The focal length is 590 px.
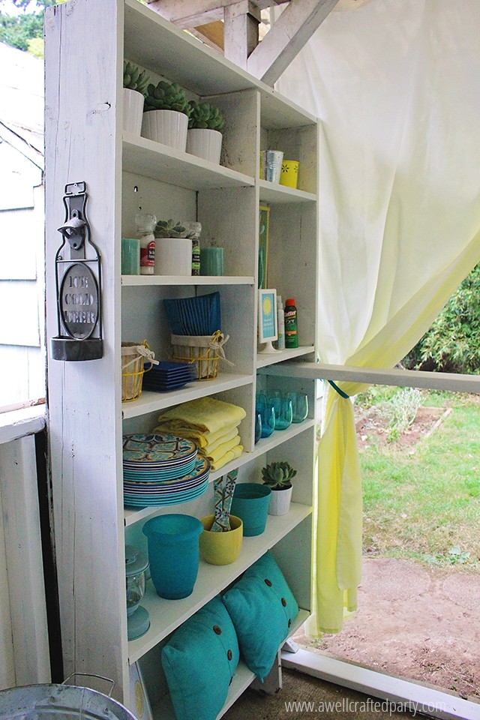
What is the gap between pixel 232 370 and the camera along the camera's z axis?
1737 millimetres

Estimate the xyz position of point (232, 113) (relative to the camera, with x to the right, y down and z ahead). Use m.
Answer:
(-0.02, -0.70, 1.68)

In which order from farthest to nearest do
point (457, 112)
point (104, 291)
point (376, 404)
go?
point (376, 404)
point (457, 112)
point (104, 291)

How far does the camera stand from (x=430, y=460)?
13.5ft

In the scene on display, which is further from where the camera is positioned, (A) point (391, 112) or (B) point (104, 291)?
(A) point (391, 112)

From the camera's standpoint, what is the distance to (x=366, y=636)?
2.49 m

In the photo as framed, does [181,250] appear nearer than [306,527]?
Yes

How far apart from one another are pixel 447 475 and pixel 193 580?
281 centimetres

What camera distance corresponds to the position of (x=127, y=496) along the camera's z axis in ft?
4.35

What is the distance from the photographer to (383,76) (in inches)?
77.0

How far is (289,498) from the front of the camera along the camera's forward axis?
2143 mm

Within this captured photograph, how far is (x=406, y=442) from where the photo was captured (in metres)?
4.37

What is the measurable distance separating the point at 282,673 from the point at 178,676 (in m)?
0.75

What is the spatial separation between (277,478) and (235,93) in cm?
126

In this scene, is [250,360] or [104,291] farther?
[250,360]

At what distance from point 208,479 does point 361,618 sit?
154 cm

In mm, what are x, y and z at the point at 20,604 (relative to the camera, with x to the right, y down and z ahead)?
(-523, 584, 1417)

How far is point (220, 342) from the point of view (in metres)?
1.67

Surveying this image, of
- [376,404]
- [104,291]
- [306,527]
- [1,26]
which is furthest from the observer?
[376,404]

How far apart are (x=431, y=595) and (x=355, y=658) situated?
692 mm

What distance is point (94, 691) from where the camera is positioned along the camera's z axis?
1205 millimetres

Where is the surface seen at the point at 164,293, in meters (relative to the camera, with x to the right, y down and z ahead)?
(-0.22, -0.19, 1.72)

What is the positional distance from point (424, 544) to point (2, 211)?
9.48ft
